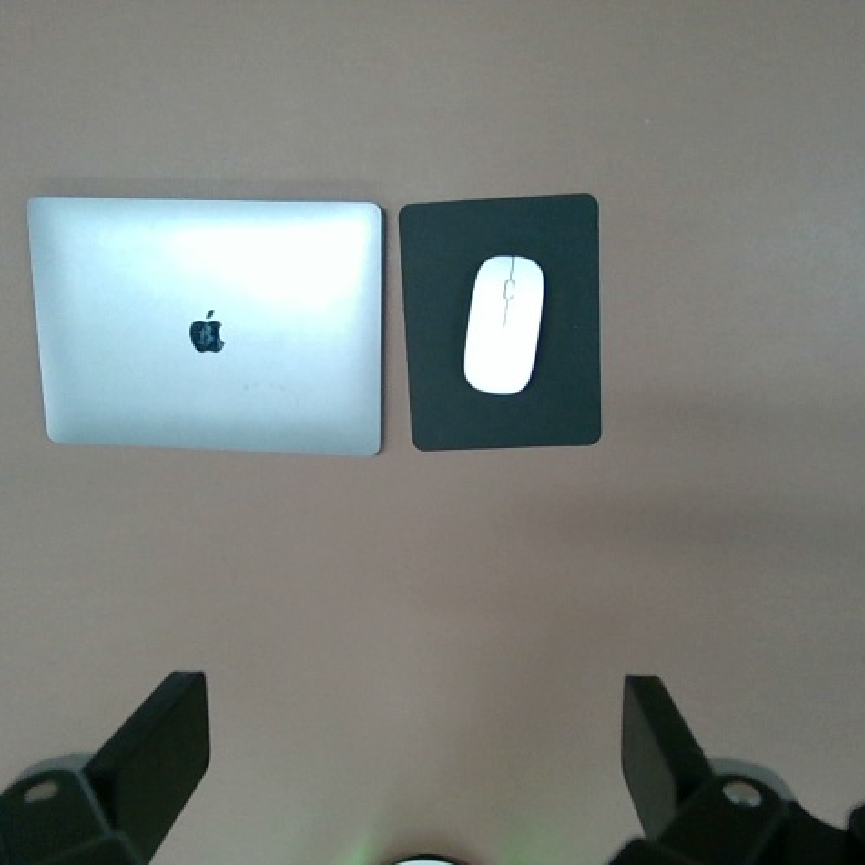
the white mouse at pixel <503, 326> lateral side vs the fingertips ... right
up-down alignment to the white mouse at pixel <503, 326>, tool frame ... 12 cm up
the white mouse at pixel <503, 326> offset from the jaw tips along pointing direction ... 43 cm
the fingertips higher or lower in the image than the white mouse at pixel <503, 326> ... lower
